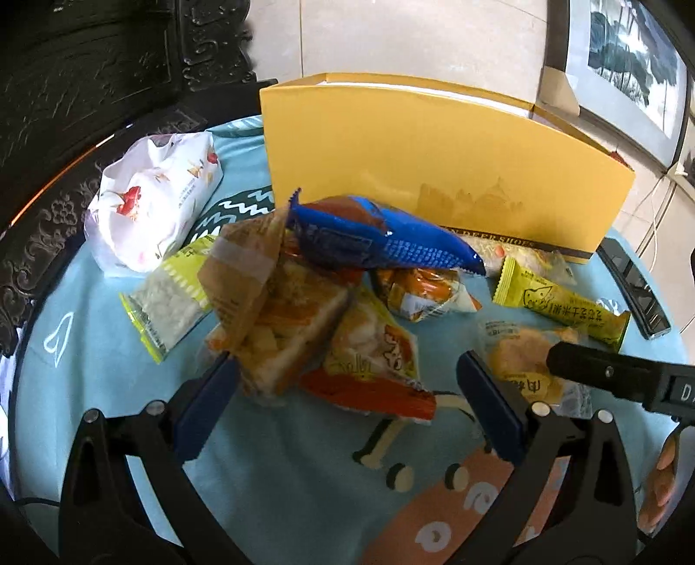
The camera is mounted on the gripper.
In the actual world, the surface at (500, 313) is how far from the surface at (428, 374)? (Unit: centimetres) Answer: About 7.6cm.
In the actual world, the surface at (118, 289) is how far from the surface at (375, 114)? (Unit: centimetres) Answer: About 24.7cm.
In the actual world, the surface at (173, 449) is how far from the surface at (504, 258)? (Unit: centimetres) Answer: About 21.6cm.
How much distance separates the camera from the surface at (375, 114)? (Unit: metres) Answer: About 0.148m.
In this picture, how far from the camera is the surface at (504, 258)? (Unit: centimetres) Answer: The surface at (504, 258) sits about 17.5cm away.
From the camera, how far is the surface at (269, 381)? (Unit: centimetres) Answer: I'd estimate 11.4cm.
